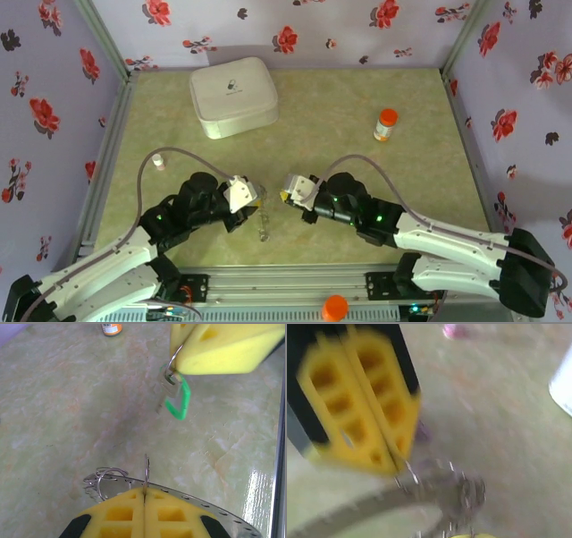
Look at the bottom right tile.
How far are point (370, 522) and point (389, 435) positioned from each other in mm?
175

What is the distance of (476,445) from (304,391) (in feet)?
0.889

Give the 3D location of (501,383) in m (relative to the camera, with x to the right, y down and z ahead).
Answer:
(0.101, -0.066, 0.449)

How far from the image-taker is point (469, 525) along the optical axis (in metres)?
0.304

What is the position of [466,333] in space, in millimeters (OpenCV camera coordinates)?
(60, -155, 515)

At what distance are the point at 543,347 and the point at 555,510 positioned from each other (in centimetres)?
31.1

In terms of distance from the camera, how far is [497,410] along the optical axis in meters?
0.413

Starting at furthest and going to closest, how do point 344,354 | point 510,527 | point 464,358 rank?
1. point 464,358
2. point 510,527
3. point 344,354

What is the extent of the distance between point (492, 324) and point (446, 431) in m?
0.269

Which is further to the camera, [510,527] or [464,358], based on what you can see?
[464,358]

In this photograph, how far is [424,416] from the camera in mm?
385

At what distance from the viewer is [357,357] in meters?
0.126

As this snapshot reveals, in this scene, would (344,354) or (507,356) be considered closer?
(344,354)

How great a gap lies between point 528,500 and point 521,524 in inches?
1.21

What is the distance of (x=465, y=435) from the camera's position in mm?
377

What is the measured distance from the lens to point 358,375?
0.128 meters

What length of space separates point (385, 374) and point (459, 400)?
11.12 inches

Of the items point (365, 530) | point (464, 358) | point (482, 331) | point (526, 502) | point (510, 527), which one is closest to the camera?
point (365, 530)

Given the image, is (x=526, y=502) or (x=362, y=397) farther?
(x=526, y=502)

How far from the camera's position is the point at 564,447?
1.279 ft

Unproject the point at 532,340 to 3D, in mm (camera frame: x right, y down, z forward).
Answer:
(176, -156, 542)

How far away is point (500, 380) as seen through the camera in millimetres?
453

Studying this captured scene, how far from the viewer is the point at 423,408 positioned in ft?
1.289
